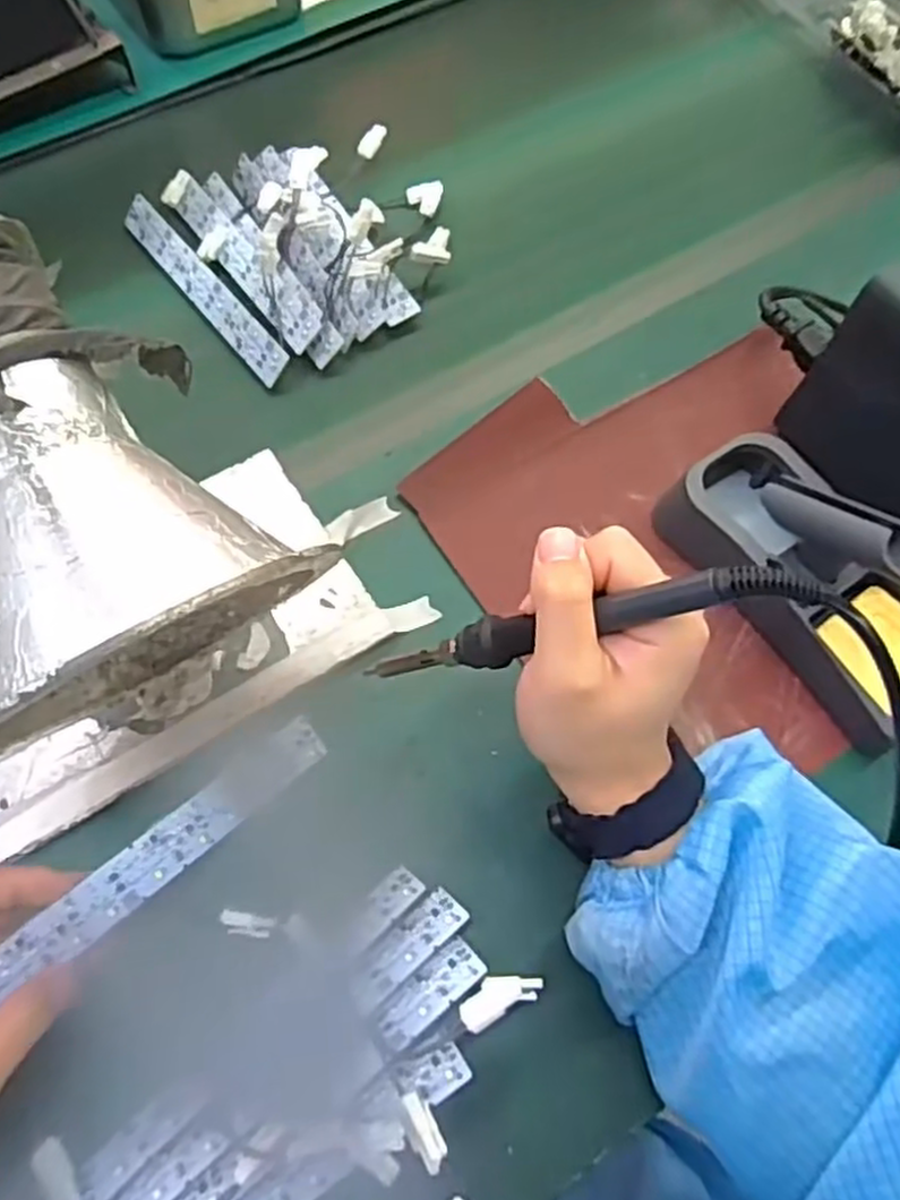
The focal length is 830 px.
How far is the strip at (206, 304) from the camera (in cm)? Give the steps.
Edges: (130, 208), (282, 376)
Actual size ≈ 15.2 cm
Apparent size = √((282 - 130)² + (376 - 208)²) = 227 px
Distance from the camera = focal length · actual size / apparent size = 830 · 15.2 / 227 = 55.6 cm
